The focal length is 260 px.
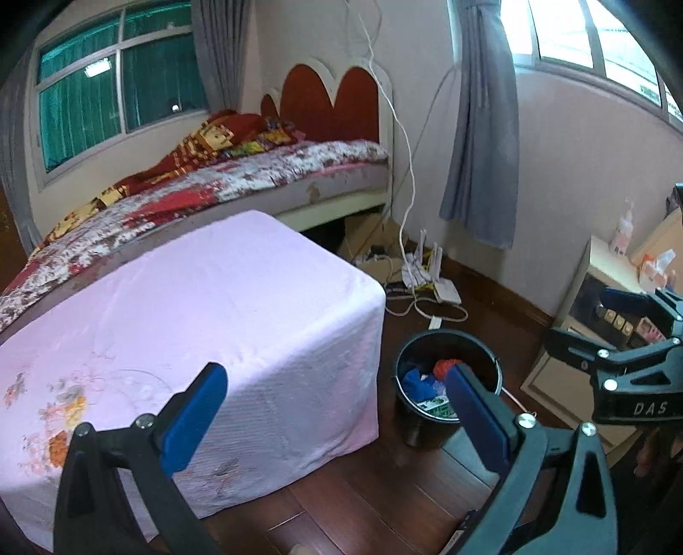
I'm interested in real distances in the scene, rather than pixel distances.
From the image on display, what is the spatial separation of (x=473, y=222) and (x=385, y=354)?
542mm

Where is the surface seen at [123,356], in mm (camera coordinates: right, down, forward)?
(-330, 103, 303)

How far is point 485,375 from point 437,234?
0.787m

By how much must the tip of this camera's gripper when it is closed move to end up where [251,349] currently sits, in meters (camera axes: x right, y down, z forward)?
(-0.103, 0.039, 0.181)

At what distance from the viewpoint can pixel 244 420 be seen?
0.311 metres

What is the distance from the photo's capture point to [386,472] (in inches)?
20.68

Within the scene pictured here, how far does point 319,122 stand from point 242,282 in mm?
1331

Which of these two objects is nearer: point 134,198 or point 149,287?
point 149,287

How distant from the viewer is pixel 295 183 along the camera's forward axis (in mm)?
867

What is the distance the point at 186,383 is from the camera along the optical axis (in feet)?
0.890

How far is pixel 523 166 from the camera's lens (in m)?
0.661

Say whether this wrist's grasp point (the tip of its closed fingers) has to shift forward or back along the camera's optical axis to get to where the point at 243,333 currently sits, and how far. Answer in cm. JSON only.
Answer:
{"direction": "forward", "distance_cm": 20.4}

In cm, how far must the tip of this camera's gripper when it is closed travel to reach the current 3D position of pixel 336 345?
23.2

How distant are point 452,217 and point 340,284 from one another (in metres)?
0.689

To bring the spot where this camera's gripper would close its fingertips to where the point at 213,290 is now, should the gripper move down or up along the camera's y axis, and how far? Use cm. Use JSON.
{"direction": "up", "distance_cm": 3.7}

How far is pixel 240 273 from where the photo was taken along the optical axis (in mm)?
454

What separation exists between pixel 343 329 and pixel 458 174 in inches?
28.87

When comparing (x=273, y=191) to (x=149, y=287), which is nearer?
(x=149, y=287)

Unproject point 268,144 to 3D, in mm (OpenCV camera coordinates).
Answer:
(-397, -893, 1383)

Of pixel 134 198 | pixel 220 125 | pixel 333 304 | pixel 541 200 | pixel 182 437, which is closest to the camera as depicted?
pixel 182 437

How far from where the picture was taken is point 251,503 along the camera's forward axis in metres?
0.462

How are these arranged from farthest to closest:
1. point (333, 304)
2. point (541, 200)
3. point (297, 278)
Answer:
point (541, 200) > point (297, 278) > point (333, 304)

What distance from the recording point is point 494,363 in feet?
1.585

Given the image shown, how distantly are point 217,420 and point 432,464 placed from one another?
543mm

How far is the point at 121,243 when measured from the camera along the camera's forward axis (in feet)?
1.887

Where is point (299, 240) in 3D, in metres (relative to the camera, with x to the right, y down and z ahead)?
(-0.070, -0.105, 0.533)

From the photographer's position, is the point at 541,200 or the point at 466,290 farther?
the point at 466,290
